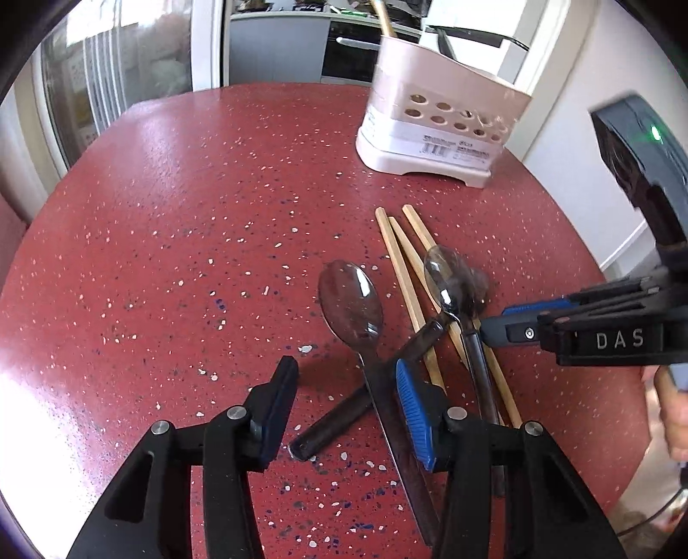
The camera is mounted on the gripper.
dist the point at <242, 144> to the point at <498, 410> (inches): 13
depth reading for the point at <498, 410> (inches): 5
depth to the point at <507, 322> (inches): 5
